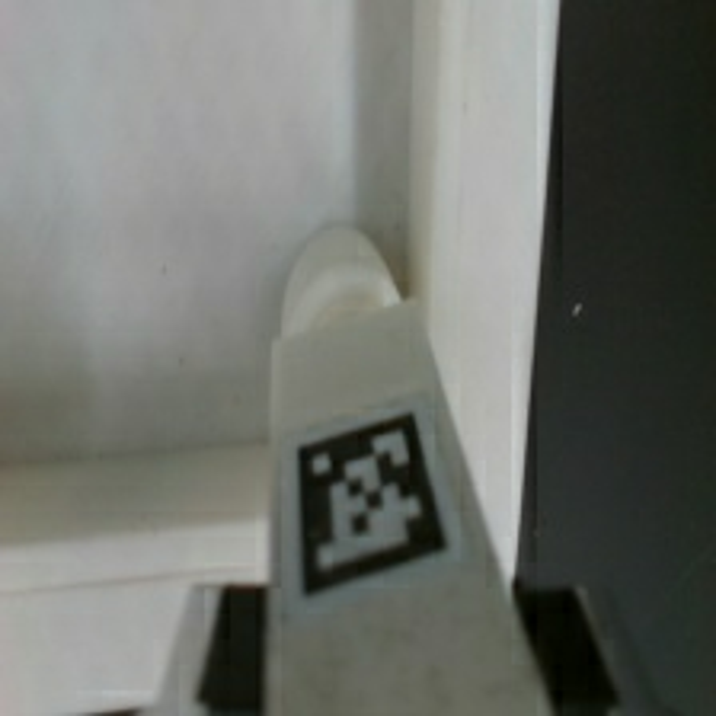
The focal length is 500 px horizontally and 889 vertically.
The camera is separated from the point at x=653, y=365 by 166 millimeters.
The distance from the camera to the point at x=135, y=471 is 139 millimeters.
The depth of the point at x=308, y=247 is 138 millimeters.
